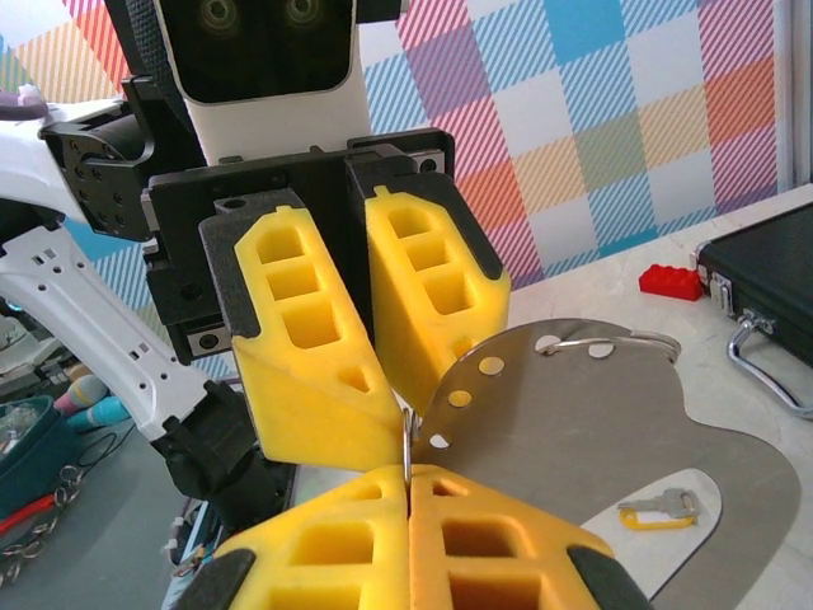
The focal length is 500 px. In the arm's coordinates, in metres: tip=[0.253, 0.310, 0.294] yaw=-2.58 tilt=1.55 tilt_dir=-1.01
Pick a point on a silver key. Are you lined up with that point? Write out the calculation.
Silver key: pixel (678, 502)
Spot straight below the gripper: (408, 495)
Gap right in the image ~ 0.116 m
Gap up in the image ~ 0.188 m
Image right, in the arm's axes = (cos(yaw), sin(yaw)) = (cos(-2.58), sin(-2.58)) = (-0.846, -0.533)
Image up, in the arm's axes = (-sin(yaw), cos(yaw)) = (0.533, -0.846)
Move = gap right * image right + gap up * image up = 0.116 * (-0.846, -0.533) + 0.188 * (0.533, -0.846) = (0.002, -0.221) m
Goal = tip + move = (0.253, 0.310) + (0.002, -0.221) = (0.255, 0.089) m
Length of the move = sqrt(0.002**2 + (-0.221)**2) = 0.221 m
Lined up (within 0.02 m)? 0.221 >= 0.02, so no
